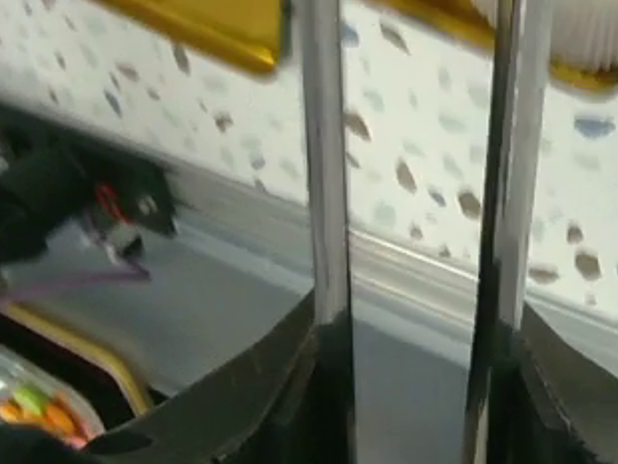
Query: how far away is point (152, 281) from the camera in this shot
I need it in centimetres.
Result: Approx. 72.9 cm.
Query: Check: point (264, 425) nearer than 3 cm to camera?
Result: No.
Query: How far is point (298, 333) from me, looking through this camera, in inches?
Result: Approx. 4.4 in.
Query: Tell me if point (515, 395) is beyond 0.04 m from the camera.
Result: Yes.
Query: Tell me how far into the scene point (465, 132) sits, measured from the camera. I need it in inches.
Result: Approx. 15.4 in.
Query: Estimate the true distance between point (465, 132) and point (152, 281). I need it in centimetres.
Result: Approx. 41.3 cm.
